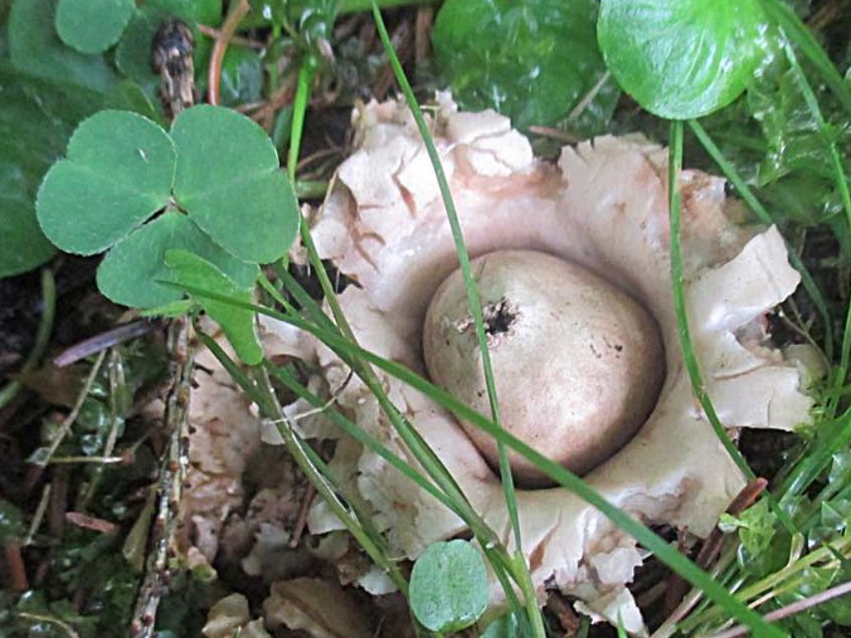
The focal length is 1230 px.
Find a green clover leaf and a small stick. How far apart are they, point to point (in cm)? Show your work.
Green clover leaf: pixel (174, 209), depth ~ 16.8 cm
Small stick: pixel (151, 580), depth ~ 17.8 cm
Offset across the image ~ 5.2 cm
Depth offset = 17.8 - 16.8 = 1.0 cm
Total distance = sqrt(offset across the image**2 + depth offset**2) = sqrt(5.2**2 + 1.0**2) = 5.3 cm
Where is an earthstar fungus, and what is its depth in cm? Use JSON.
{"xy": [569, 298], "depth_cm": 17.3}
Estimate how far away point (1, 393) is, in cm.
19.8
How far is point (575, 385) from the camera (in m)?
0.172
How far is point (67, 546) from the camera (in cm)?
19.5
